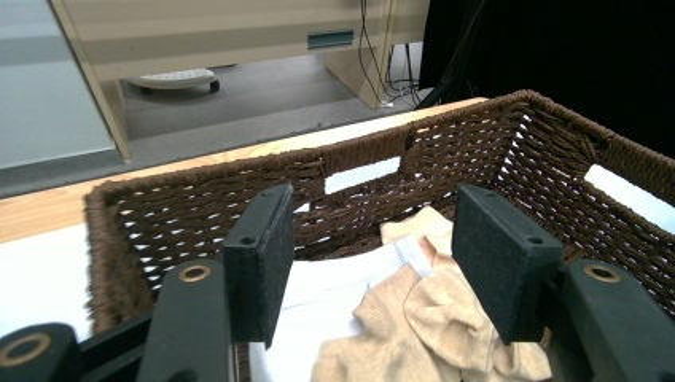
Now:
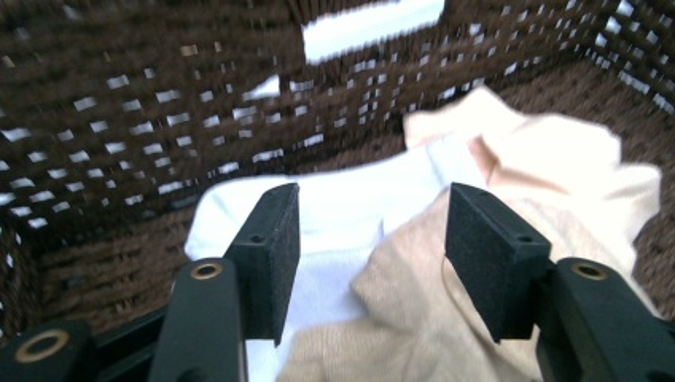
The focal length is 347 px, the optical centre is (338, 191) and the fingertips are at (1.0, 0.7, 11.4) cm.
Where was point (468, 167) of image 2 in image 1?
[419, 255]
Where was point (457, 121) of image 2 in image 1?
[413, 227]
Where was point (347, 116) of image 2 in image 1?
[346, 225]
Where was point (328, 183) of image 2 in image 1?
[334, 265]
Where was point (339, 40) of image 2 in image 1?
[343, 183]
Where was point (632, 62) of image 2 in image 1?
[519, 192]
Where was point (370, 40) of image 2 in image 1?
[359, 182]
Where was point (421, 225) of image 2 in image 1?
[390, 283]
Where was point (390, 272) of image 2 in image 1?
[374, 305]
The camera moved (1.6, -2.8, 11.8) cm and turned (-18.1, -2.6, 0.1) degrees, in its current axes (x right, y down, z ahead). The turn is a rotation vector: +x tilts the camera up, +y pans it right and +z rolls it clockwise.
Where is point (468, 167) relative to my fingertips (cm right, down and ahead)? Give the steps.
In image 1: (419, 255)
Lens distortion: small
With the camera's turn undone = (419, 255) rotated by (18.1, 2.6, -0.1) degrees = (435, 144)
Parallax in x = 435 - 468 = -33 px
Pixels from centre = 435 - 338 = 97 px
Depth = (focal length * move right - pixels from centre * move ahead) / parallax = (347 * 1.6 - 97 * 11.8) / (-33) = (555.2 - 1144.6) / (-33) = -589.4 / (-33) = 17.9 cm
Right of the camera = (x - centre x) * depth / focal length = (468 - 338) * 17.9 / 347 = 6.7 cm
Down from the camera = (y - centre y) * depth / focal length = (167 - 191) * 17.9 / 347 = -1.2 cm
Offset = (right, down, depth) - fingertips = (6.7, -1.2, 17.9) - (1.0, 0.7, 11.4) = (5.7, -1.9, 6.5) cm
Between the fingers? no
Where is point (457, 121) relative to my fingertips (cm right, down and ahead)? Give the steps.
In image 1: (413, 227)
Lens distortion: small
With the camera's turn undone = (413, 227) rotated by (18.1, 2.6, -0.1) degrees = (431, 116)
Parallax in x = 431 - 457 = -26 px
Pixels from centre = 431 - 338 = 93 px
Depth = (focal length * move right - pixels from centre * move ahead) / parallax = (347 * 1.6 - 93 * 11.8) / (-26) = (555.2 - 1097.4) / (-26) = -542.2 / (-26) = 20.9 cm
Right of the camera = (x - centre x) * depth / focal length = (457 - 338) * 20.9 / 347 = 7.2 cm
Down from the camera = (y - centre y) * depth / focal length = (121 - 191) * 20.9 / 347 = -4.2 cm
Offset = (right, down, depth) - fingertips = (7.2, -4.2, 20.9) - (1.0, 0.7, 11.4) = (6.2, -4.9, 9.5) cm
Between the fingers? no
